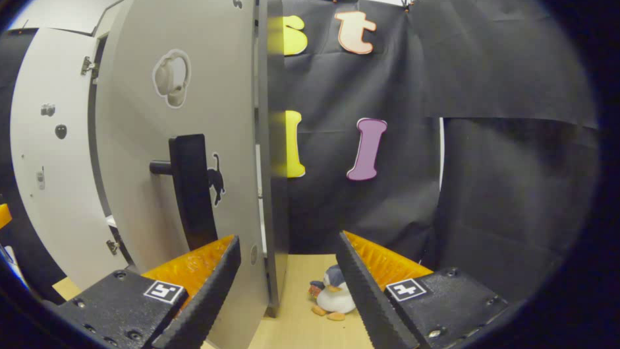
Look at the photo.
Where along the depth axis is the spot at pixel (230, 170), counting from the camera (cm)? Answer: 25 cm
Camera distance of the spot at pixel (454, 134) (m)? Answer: 0.65 m
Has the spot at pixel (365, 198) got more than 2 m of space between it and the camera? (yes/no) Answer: no
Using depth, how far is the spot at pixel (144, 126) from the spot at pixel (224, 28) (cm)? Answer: 18 cm
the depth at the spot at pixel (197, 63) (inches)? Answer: 6 in
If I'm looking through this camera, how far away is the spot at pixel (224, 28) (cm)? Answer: 19 cm
